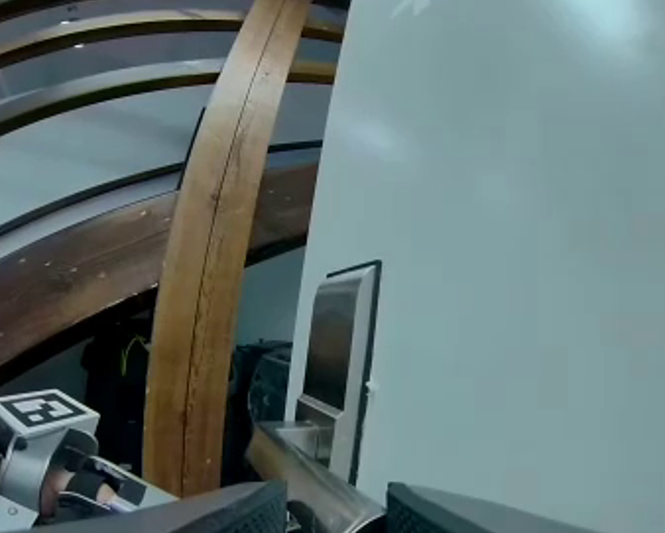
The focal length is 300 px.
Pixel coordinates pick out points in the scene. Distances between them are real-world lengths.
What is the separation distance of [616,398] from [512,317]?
0.052 m

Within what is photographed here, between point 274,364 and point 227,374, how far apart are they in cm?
60.6

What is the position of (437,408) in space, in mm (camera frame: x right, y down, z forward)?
(53, 68, 130)

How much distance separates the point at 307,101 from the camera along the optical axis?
224.5 cm

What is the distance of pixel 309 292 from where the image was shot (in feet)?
0.953

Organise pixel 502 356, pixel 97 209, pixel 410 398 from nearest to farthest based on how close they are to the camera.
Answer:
pixel 502 356, pixel 410 398, pixel 97 209

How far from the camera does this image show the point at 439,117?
19.4cm

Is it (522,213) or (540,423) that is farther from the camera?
(522,213)

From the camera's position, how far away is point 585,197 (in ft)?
0.328

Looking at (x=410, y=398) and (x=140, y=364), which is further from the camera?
(x=140, y=364)

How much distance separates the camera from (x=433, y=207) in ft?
0.577

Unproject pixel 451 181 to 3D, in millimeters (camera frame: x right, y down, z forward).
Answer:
(68, -51, 169)

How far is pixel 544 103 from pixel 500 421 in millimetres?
154

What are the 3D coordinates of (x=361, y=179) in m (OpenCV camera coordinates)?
(0.024, -0.076, 0.263)

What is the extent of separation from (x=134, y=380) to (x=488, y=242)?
1194 millimetres

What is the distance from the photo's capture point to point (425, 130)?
0.202 meters

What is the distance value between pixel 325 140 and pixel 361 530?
0.378m

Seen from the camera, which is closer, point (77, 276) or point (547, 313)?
point (547, 313)

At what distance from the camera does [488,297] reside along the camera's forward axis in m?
0.127

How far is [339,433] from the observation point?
170mm

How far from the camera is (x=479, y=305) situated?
0.426 ft

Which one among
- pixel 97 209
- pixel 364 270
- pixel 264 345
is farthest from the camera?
pixel 97 209

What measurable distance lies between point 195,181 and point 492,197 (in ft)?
1.899
